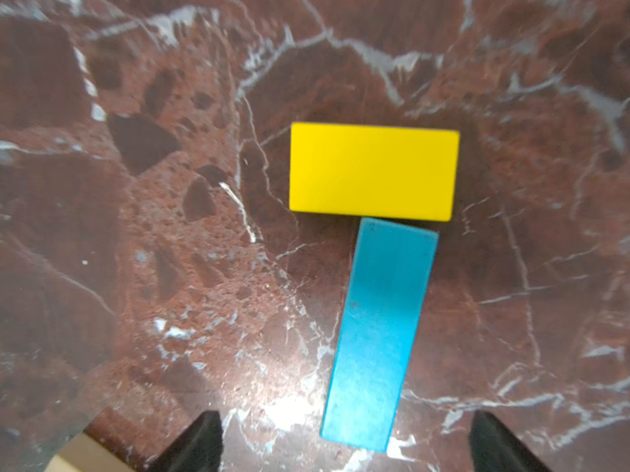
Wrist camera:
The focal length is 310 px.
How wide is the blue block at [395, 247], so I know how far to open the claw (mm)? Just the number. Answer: 29
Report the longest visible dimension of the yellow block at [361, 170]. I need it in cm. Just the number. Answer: 6.0
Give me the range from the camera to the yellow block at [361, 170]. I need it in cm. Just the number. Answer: 11.3
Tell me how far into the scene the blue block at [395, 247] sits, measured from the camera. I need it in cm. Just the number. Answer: 11.7
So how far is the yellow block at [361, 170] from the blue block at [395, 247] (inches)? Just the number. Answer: 1.2
